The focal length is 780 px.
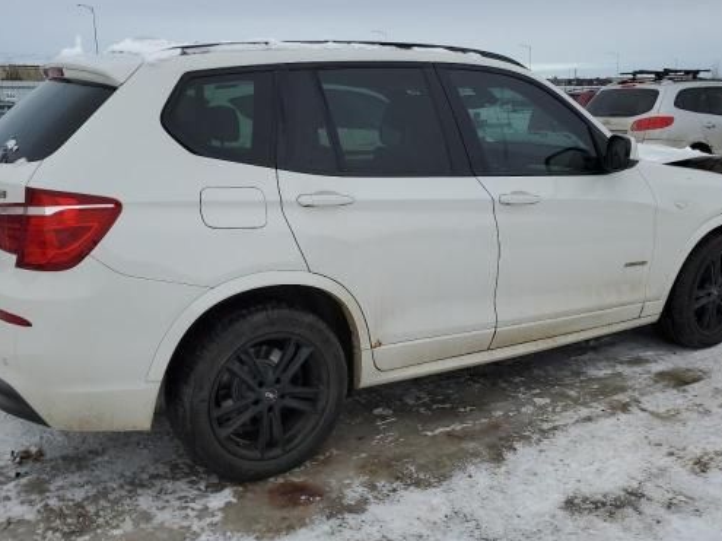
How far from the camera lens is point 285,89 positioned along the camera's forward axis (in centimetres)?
326

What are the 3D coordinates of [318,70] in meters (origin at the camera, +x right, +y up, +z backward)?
(-0.18, 0.86, -3.36)

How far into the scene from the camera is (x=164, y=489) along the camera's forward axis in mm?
3245

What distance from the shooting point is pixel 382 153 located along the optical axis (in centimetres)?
344

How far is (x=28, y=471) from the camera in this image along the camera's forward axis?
11.0ft

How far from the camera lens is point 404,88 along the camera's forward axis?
3.59m

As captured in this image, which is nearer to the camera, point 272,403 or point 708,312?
point 272,403

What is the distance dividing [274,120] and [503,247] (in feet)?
4.10

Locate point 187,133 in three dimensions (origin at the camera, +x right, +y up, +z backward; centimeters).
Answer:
(-67, 53, -301)

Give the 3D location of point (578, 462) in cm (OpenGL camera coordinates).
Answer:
(96, -85, -344)

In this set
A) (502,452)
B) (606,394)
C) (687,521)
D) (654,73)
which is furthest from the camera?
(654,73)

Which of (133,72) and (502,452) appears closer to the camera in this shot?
(133,72)

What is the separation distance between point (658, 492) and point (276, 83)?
7.57 feet

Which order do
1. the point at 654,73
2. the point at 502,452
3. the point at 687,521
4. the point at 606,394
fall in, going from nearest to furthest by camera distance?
the point at 687,521, the point at 502,452, the point at 606,394, the point at 654,73

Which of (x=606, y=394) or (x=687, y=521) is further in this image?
(x=606, y=394)

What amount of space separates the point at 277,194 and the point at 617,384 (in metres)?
2.35

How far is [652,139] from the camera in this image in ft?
38.1

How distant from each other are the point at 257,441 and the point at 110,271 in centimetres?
97

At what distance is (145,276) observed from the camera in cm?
285

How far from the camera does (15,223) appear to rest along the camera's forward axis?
9.28 feet

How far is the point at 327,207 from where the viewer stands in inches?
126

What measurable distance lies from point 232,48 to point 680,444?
106 inches

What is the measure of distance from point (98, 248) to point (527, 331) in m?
2.17
